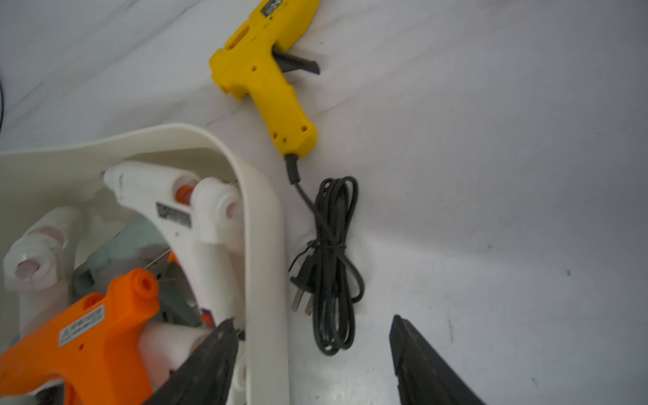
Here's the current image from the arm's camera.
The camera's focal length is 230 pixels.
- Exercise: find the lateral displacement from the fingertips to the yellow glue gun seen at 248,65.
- Left: 54 millimetres.
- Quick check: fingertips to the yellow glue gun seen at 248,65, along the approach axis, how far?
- 141 millimetres.
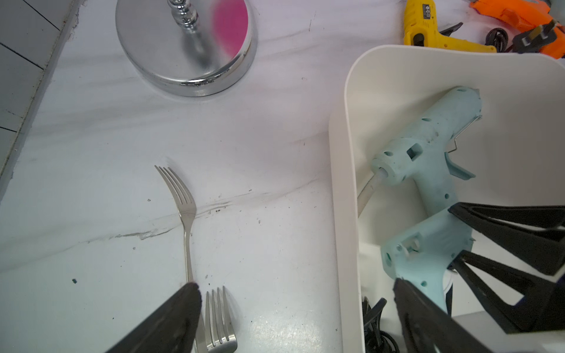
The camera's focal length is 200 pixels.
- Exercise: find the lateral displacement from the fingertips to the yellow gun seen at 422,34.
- Right: 170 millimetres.
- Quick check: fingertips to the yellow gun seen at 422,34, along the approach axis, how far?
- 241 millimetres.
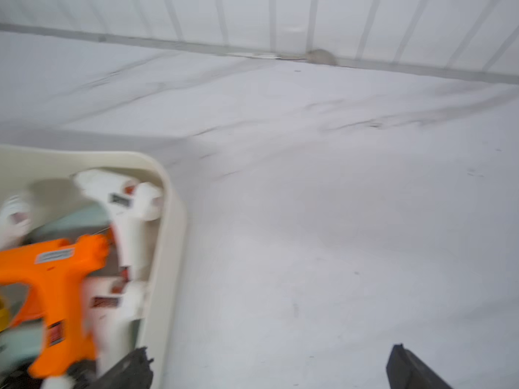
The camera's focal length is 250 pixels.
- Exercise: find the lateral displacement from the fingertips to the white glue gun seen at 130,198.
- Left: 139 millimetres.
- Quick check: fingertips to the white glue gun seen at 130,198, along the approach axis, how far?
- 160 millimetres.
